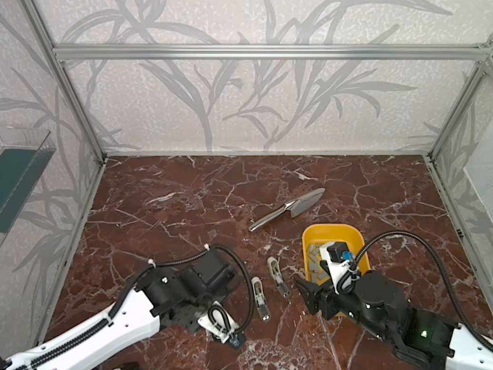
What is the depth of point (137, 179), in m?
1.17
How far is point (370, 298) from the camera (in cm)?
55.4
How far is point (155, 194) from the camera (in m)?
1.13
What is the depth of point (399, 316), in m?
0.56
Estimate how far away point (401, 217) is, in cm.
107.7
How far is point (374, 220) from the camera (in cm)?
107.4
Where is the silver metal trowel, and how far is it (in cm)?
(298, 206), 108.6 cm
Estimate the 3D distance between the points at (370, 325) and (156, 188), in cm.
78.3
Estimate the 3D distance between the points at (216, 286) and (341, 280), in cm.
22.6
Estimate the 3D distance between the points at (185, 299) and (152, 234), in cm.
54.0
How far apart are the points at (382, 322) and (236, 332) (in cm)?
25.8
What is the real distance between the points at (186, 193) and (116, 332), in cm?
68.3
